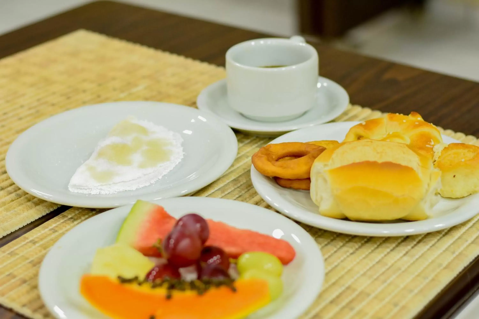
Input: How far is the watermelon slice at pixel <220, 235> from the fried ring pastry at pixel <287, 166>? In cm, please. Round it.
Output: about 10 cm
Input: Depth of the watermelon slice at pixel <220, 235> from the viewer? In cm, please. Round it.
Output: about 65 cm
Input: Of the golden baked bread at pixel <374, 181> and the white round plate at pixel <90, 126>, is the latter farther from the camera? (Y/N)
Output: Y
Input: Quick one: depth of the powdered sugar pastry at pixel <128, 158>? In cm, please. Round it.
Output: about 77 cm
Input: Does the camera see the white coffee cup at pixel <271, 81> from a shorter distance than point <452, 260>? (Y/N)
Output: N
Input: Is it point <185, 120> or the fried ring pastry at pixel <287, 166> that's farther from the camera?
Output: point <185, 120>
